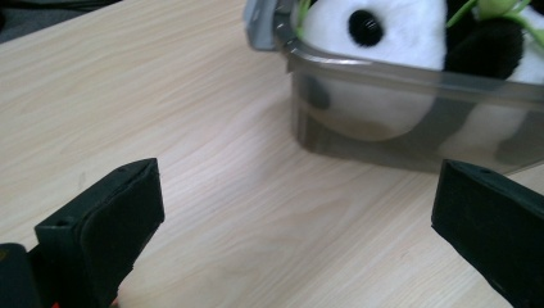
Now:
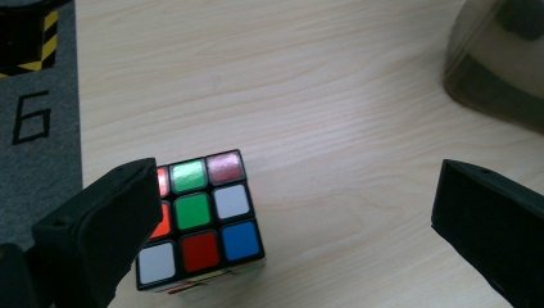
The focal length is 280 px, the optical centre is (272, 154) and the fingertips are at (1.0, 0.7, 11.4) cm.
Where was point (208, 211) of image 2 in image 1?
out of view
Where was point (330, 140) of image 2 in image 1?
[192, 216]
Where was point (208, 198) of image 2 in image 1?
out of view
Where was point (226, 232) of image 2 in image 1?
out of view
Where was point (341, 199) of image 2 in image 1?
[204, 274]
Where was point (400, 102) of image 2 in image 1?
[257, 159]
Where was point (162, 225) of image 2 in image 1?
out of view
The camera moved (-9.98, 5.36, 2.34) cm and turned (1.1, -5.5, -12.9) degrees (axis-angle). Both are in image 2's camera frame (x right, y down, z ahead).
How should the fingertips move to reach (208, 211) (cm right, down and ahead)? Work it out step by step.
In image 1: out of view, so can't triangulate
Depth ≈ 13.1 cm
Right of the camera = (x − centre x) × depth ÷ focal length = (208 − 272) × 13.1 ÷ 280 = -3.0 cm
Down from the camera = (y − centre y) × depth ÷ focal length = (211 − 154) × 13.1 ÷ 280 = 2.7 cm
Offset = (right, down, depth) − fingertips = (-3.0, 2.7, 13.1) − (1.0, 0.7, 11.4) = (-4.0, 2.0, 1.7) cm
Would the fingertips close on that exact spot? no
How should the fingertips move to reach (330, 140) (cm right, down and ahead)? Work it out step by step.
In image 1: (192, 216)
Lens distortion: small
Corrected for the turn = (192, 216) rotated by (-1.1, 5.5, 12.9) degrees = (208, 204)
Parallax in x = 208 − 330 = -122 px
Pixels from centre = 208 − 272 = -64 px
Depth = (focal length × move right − pixels from centre × move ahead) ÷ parallax = (280 × (-9.98) − (-64) × 2.34) ÷ (-122) = (-2794.4 − (-149.76)) ÷ (-122) = -2644.64 ÷ (-122) = 21.7 cm
Right of the camera = (x − centre x) × depth ÷ focal length = (330 − 272) × 21.7 ÷ 280 = 4.5 cm
Down from the camera = (y − centre y) × depth ÷ focal length = (140 − 154) × 21.7 ÷ 280 = -1.1 cm
Offset = (right, down, depth) − fingertips = (4.5, -1.1, 21.7) − (1.0, 0.7, 11.4) = (3.5, -1.8, 10.3) cm
Would the fingertips close on that exact spot? no
